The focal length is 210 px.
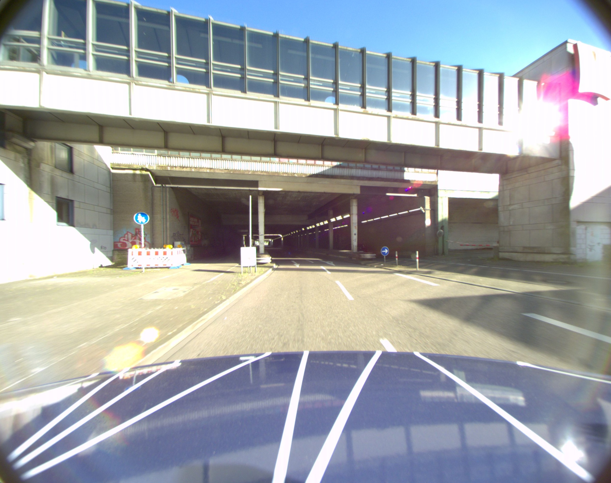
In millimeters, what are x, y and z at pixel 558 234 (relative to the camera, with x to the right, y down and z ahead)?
(13129, -505, 11205)

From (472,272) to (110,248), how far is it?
20482 mm

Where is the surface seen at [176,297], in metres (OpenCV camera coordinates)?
(-3.79, 1.54, 6.25)

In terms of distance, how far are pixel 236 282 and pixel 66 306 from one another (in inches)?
180

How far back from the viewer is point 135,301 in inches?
229

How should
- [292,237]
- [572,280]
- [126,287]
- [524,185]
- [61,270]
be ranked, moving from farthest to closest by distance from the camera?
1. [292,237]
2. [524,185]
3. [61,270]
4. [572,280]
5. [126,287]

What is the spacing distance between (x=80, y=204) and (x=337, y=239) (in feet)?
110

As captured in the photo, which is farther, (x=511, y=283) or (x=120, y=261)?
(x=120, y=261)

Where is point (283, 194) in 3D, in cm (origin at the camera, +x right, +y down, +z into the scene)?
(-220, -465, 2044)

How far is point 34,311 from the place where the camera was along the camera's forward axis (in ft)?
16.3

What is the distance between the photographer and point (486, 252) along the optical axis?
21.4m

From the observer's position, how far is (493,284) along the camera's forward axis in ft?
25.5

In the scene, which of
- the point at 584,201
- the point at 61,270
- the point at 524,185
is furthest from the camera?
the point at 524,185

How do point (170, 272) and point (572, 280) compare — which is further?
point (170, 272)

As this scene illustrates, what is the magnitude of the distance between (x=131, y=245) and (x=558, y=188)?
24.5 metres

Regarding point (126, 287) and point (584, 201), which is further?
point (584, 201)

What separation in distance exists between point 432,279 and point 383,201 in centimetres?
1649

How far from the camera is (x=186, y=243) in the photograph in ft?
57.7

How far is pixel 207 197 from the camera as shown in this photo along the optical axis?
2093 cm

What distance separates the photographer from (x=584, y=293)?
6299 millimetres

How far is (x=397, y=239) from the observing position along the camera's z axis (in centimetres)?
2224

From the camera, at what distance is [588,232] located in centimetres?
1129

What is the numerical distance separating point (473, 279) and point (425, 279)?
67.3 inches
